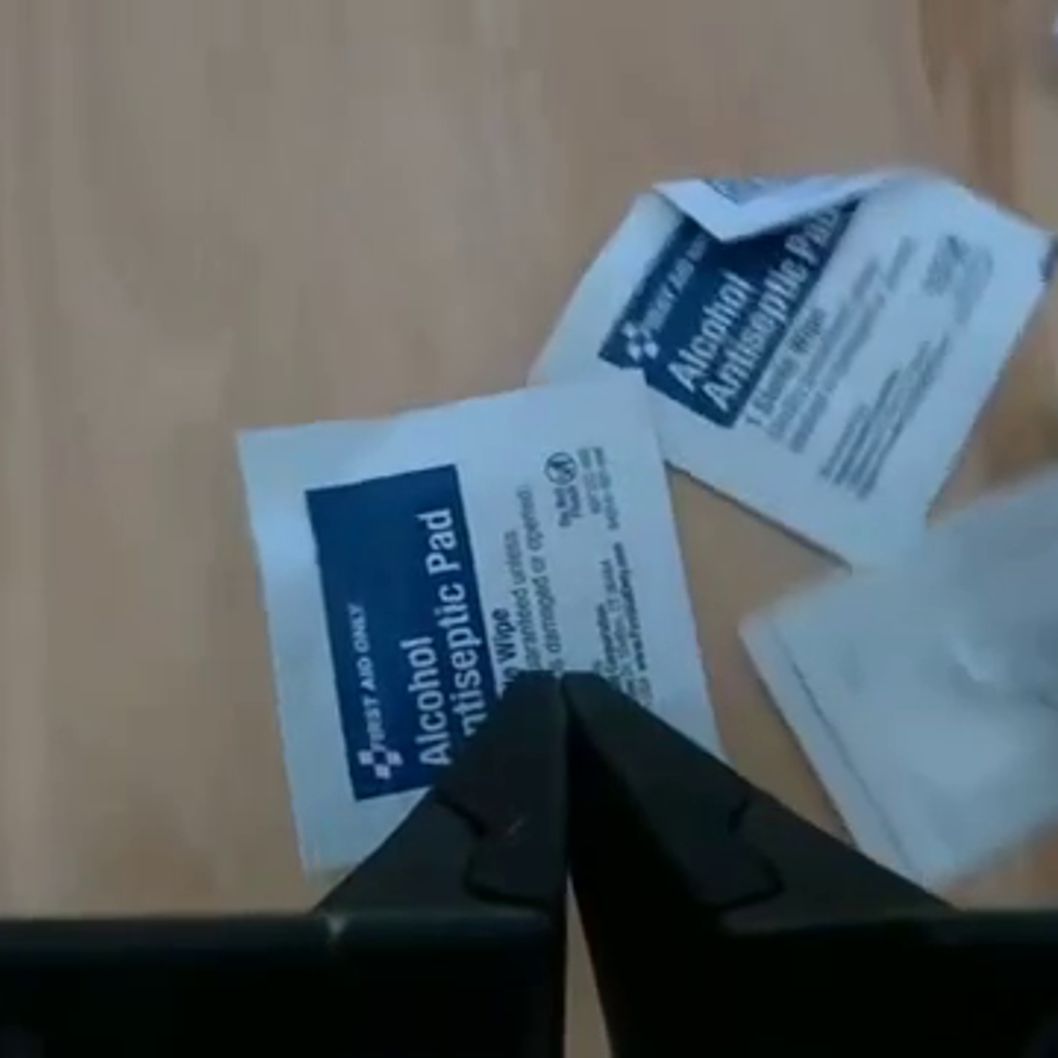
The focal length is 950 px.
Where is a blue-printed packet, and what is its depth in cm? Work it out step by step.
Pixel: (812, 304)
Edges: (621, 227), (978, 413)
Size in the image = √((978 − 621)² + (413 − 227)²) = 403 px
Actual size ≈ 5.1 cm
Distance = focal length × actual size / size in the image = 950 × 5.1 / 403 = 12.0 cm
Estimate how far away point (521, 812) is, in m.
0.07
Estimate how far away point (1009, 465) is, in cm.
11.6
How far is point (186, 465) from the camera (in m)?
0.12
